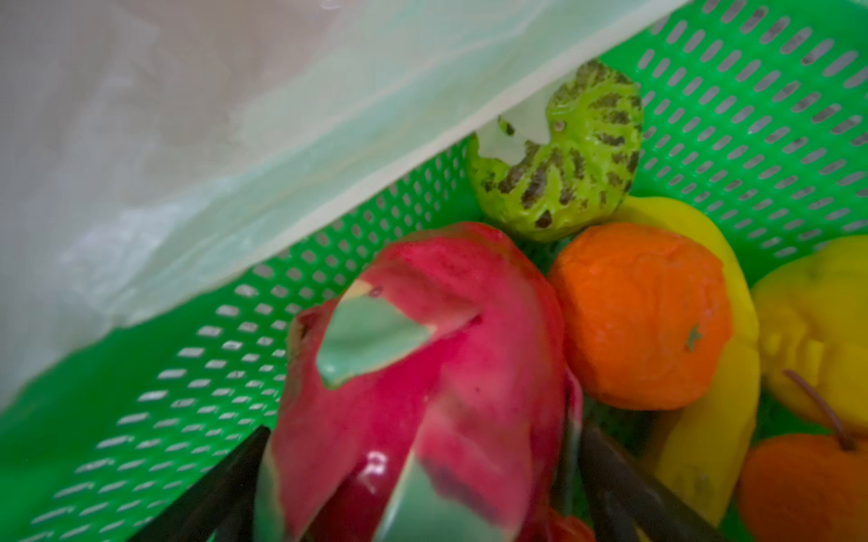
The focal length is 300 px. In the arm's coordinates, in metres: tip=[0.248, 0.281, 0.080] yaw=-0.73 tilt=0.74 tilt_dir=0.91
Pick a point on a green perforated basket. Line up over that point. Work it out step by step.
Green perforated basket: pixel (752, 76)
Where the gripper would land: (424, 441)
Error right in the image ~ 0.125 m
Error up in the image ~ 0.117 m
Image right, in the arm's axes = (cos(yaw), sin(yaw)) = (cos(-0.73), sin(-0.73)) = (0.745, -0.667)
Image up, in the arm's axes = (-sin(yaw), cos(yaw)) = (0.667, 0.745)
Move = error right * image right + error up * image up = 0.125 * (0.745, -0.667) + 0.117 * (0.667, 0.745) = (0.171, 0.004) m
Target = tip + move = (0.248, 0.281) + (0.171, 0.004) = (0.419, 0.285) m
Length of the move = sqrt(0.171**2 + 0.004**2) = 0.171 m
Lined up before the move (within 0.02 m)? 0.171 >= 0.02, so no
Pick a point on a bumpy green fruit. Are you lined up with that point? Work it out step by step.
Bumpy green fruit: pixel (547, 196)
Where the gripper would land: (424, 441)
Error right in the image ~ 0.050 m
Error up in the image ~ 0.082 m
Image right, in the arm's axes = (cos(yaw), sin(yaw)) = (cos(-0.73), sin(-0.73)) = (0.745, -0.667)
Image up, in the arm's axes = (-sin(yaw), cos(yaw)) = (0.667, 0.745)
Move = error right * image right + error up * image up = 0.050 * (0.745, -0.667) + 0.082 * (0.667, 0.745) = (0.092, 0.028) m
Target = tip + move = (0.248, 0.281) + (0.092, 0.028) = (0.340, 0.309) m
Length of the move = sqrt(0.092**2 + 0.028**2) = 0.096 m
Lined up (within 0.02 m)? 0.096 >= 0.02, so no
